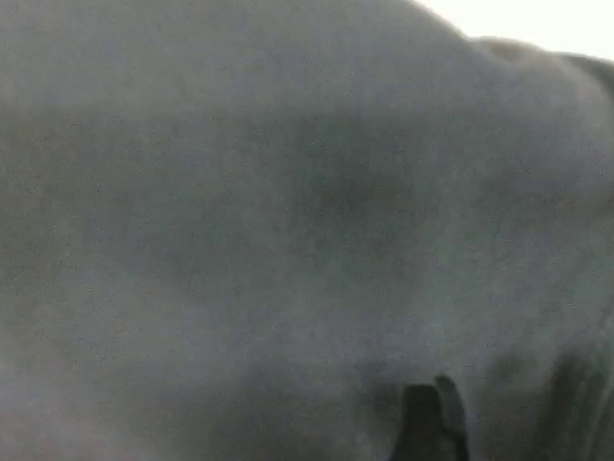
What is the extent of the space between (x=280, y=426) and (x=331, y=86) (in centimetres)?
6.3

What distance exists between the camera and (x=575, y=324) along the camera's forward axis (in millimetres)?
129

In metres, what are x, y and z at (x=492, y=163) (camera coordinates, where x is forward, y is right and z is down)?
(0.126, 0.033, -0.012)

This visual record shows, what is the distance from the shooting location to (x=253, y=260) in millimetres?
133

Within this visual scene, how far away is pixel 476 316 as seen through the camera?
13.2 centimetres

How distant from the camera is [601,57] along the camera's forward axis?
126 millimetres

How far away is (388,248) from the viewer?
0.433 feet

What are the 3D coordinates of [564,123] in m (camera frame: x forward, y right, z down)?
(0.124, 0.044, -0.019)

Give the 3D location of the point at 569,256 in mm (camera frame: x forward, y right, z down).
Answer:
(129, 48, 5)

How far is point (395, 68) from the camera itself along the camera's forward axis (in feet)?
0.41

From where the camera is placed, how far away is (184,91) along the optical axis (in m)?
0.13

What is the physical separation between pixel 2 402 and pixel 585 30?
0.12 metres

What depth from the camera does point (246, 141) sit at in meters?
0.13

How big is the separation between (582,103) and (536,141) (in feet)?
0.03

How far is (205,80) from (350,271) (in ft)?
0.14

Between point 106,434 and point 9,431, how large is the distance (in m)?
0.02

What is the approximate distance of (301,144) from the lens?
0.424 feet
